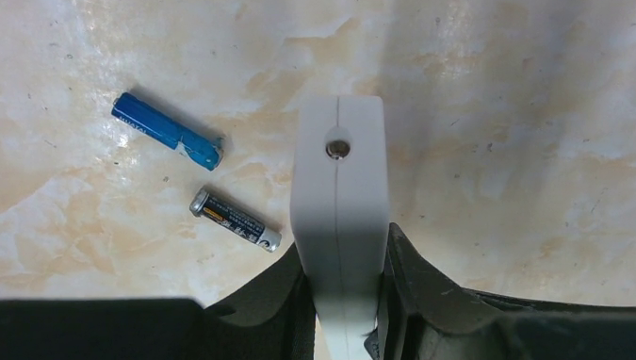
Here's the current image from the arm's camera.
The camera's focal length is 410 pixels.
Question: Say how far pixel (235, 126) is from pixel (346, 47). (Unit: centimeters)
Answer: about 5.5 cm

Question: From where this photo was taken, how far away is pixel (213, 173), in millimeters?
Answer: about 180 mm

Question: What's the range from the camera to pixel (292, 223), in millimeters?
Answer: about 80 mm

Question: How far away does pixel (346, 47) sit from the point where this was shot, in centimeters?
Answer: about 15.6 cm

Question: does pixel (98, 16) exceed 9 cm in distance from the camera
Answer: yes

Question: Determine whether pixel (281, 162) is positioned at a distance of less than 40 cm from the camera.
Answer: yes

